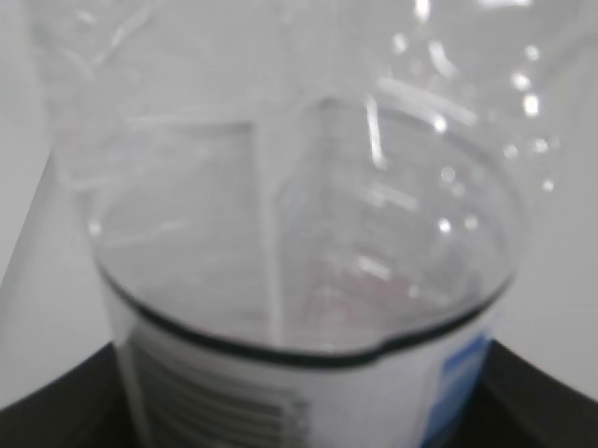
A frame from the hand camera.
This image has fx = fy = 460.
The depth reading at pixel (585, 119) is 15.2 inches.
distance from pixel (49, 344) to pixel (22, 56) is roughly 9.9 inches
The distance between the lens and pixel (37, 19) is 16.5 inches.
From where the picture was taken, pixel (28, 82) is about 16.3 inches away.
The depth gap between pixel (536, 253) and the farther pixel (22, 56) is 2.4 inches.
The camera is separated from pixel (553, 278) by 13.1 inches.
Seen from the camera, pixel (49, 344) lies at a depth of 15.3 inches.
